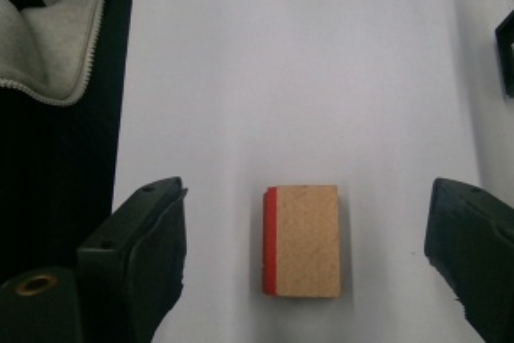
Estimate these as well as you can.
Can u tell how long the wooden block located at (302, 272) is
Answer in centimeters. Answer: That's around 3.5 cm.
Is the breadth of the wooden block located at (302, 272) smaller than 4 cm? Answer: Yes
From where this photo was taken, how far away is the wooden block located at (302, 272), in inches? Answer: Maybe 4.6 in.
